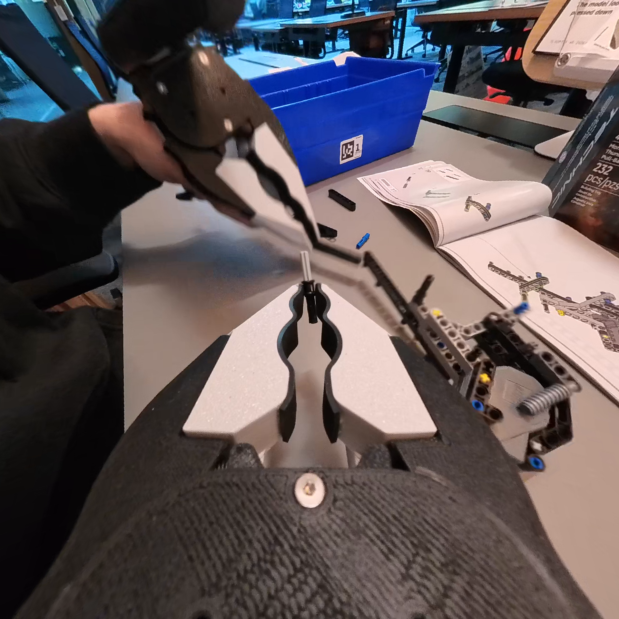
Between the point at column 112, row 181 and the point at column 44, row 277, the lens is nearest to the point at column 112, row 181.
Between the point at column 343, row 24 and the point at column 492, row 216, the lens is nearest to the point at column 492, row 216.
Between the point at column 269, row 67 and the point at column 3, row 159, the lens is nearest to the point at column 3, row 159.
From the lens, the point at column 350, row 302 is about 23 cm away.
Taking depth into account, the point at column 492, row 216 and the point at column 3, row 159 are 43 cm apart.
